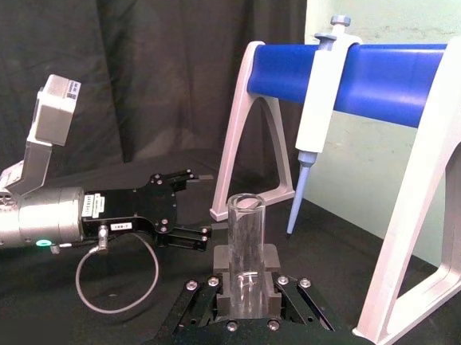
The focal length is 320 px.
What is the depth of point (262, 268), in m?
0.142
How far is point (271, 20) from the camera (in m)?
0.762
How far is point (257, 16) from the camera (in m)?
0.755
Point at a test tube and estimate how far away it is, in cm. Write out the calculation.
Position in the image: (246, 207)
Edges: (229, 256), (263, 256)
Size in pixels = 263 − 229 = 34 px
Real size ≈ 1.5 cm
Distance = focal length × real size ÷ size in pixels = 320 × 1.5 ÷ 34 = 14.1 cm
